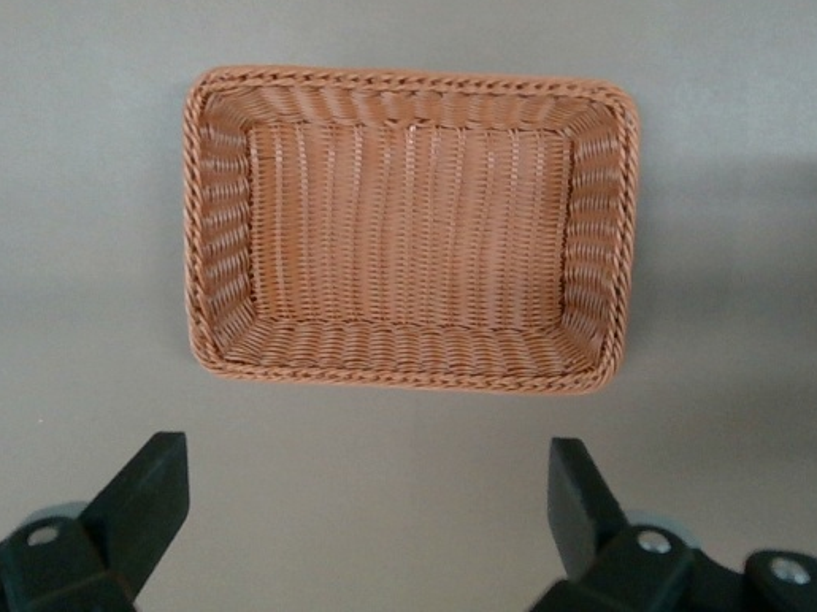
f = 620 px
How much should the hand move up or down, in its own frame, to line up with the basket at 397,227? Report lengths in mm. up: 39
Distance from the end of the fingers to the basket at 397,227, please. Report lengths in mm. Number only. 377
